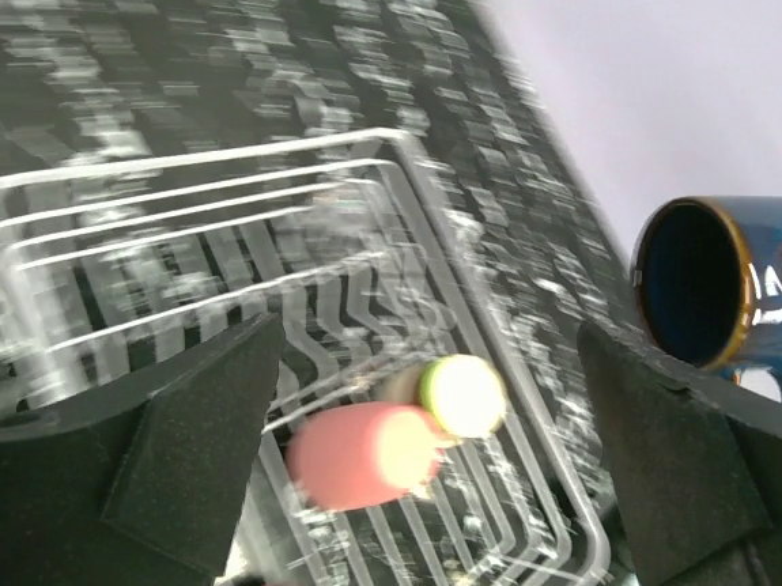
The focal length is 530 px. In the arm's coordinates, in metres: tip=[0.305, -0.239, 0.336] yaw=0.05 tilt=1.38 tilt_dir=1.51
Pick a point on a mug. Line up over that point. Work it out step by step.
Mug: at (739, 276)
Spot straight below the gripper: (206, 460)
Error right in the image ≈ 0.092 m
Error up in the image ≈ 0.025 m
Image right, in the arm's axes = (cos(yaw), sin(yaw)) = (cos(0.05), sin(0.05)) = (0.999, 0.050)
Image up, in the arm's axes = (-sin(yaw), cos(yaw)) = (-0.050, 0.999)
Move = error right × image right + error up × image up = 0.092 × (0.999, 0.050) + 0.025 × (-0.050, 0.999) = (0.091, 0.030) m
New position = tip + move = (0.305, -0.239) + (0.091, 0.030) = (0.396, -0.209) m
Length of the move = √(0.091² + 0.030²) = 0.096 m
Lined up before moving (within 0.02 m)? 0.096 ≥ 0.02, so no
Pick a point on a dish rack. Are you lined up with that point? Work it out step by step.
Dish rack: at (133, 259)
Spot straight below the gripper: (206, 460)
Error right in the image ≈ -0.086 m
Error up in the image ≈ 0.144 m
Image right, in the arm's axes = (cos(yaw), sin(yaw)) = (cos(0.05), sin(0.05)) = (0.999, 0.050)
Image up, in the arm's axes = (-sin(yaw), cos(yaw)) = (-0.050, 0.999)
Move = error right × image right + error up × image up = -0.086 × (0.999, 0.050) + 0.144 × (-0.050, 0.999) = (-0.093, 0.140) m
New position = tip + move = (0.305, -0.239) + (-0.093, 0.140) = (0.212, -0.099) m
Length of the move = √((-0.093)² + 0.140²) = 0.168 m
Lined up (within 0.02 m)? 0.168 ≥ 0.02, so no
